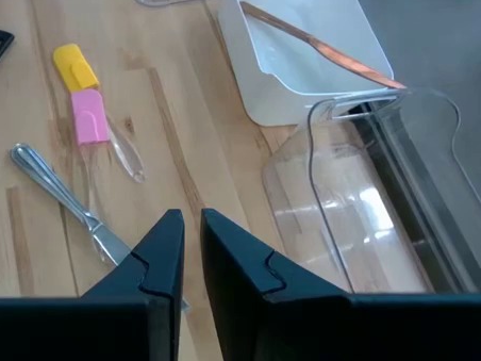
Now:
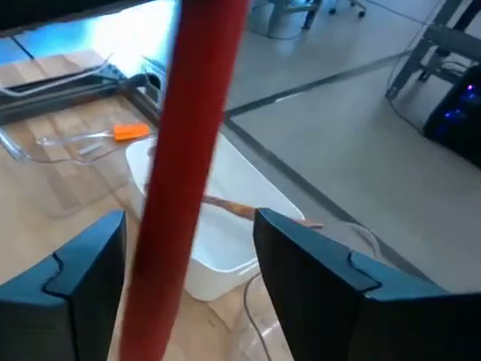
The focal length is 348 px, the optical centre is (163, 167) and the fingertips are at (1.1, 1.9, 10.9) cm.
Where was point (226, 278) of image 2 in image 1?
[297, 105]
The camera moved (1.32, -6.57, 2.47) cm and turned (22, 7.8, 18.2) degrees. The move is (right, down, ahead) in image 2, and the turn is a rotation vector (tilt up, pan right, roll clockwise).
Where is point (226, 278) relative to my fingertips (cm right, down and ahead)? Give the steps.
Match in image 1: (297, 105)
Lens distortion: small
Without the rotation = (297, 105) rotated by (-22, -7.8, -18.2) degrees = (240, 208)
Shift in y = 208 − 278 = -70 px
Pixels from centre = 208 − 167 = 41 px
Depth = (focal length × move down − pixels from centre × move ahead) ÷ shift = (348 × (-6.57) − 41 × 2.47) ÷ (-70) = (-2286.36 − 101.27) ÷ (-70) = -2387.63 ÷ (-70) = 34.1 cm
Right of the camera = (x − centre x) × depth ÷ focal length = (226 − 163) × 34.1 ÷ 348 = 6.2 cm
Down from the camera = (y − centre y) × depth ÷ focal length = (278 − 167) × 34.1 ÷ 348 = 10.9 cm
From the fingertips = (right, down, depth) − fingertips = (6.2, 10.9, 34.1) − (1.1, 1.9, 10.9) = (5.1, 9.0, 23.2) cm
If I closed now, would that point be between the fingertips? no
